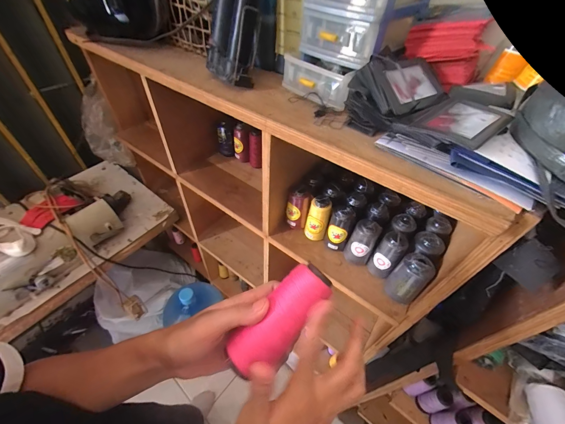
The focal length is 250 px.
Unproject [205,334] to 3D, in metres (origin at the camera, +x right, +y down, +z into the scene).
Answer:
(-0.066, 0.105, 0.211)

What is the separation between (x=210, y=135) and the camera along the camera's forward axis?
711 mm

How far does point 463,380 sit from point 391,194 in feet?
1.177

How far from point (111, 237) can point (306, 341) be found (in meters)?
0.861

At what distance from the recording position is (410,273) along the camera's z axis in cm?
42.8

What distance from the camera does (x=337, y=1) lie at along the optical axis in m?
0.339

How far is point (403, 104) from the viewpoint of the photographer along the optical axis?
32.6 centimetres

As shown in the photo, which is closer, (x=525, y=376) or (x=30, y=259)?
(x=525, y=376)

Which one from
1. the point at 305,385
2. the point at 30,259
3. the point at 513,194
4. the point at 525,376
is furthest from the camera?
the point at 30,259

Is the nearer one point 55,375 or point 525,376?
point 55,375

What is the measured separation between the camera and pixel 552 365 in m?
0.392

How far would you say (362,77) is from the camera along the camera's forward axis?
13.66 inches

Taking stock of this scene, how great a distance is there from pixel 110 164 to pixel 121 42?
65.6 cm

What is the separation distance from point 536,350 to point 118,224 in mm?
1041

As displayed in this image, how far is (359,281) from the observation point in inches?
20.31

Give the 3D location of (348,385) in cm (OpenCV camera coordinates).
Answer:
(5.7, 15.2, 21.7)

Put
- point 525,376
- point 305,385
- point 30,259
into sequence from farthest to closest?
point 30,259, point 525,376, point 305,385

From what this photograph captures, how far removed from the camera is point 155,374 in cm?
24.4

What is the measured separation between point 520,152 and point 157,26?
2.307 feet

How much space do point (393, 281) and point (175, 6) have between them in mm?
695

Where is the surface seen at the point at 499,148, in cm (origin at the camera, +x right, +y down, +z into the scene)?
(24.9, -7.3, 28.4)

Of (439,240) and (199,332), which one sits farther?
(439,240)

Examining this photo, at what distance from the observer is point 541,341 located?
0.382m
